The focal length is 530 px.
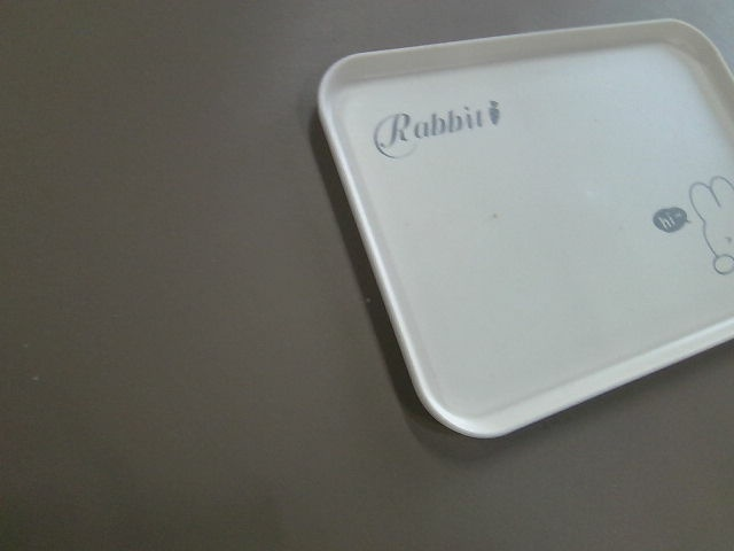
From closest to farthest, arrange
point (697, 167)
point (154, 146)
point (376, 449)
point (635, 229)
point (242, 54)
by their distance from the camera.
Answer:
point (376, 449) → point (154, 146) → point (242, 54) → point (635, 229) → point (697, 167)

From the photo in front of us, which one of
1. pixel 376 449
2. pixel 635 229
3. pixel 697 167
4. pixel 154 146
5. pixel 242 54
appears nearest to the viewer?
pixel 376 449

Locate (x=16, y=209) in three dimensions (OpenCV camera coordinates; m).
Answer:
(-0.159, -0.031, 0.242)

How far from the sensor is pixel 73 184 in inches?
9.90

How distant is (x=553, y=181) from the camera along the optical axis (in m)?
0.322

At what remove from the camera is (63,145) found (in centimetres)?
25.6

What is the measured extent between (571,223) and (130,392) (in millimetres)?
253

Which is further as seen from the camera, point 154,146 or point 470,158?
point 470,158

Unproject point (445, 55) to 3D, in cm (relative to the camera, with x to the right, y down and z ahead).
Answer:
(4.8, -13.6, 32.6)

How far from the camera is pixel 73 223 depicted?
0.246 m

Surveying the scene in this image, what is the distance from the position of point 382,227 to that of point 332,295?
0.155 ft

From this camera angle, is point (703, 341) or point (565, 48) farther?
point (565, 48)

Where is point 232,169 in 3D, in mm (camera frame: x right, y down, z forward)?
(-70, -56, 274)

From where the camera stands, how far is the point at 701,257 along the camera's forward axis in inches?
13.07

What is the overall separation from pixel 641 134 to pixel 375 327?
9.15 inches

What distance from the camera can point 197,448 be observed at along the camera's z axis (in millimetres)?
228

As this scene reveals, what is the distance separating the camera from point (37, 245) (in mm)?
239

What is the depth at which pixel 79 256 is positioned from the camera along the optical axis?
242 mm

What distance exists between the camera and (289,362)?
250mm

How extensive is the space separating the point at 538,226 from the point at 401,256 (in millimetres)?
87

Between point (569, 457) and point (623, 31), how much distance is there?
11.60 inches

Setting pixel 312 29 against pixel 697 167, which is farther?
pixel 697 167

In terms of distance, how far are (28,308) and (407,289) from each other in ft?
0.569
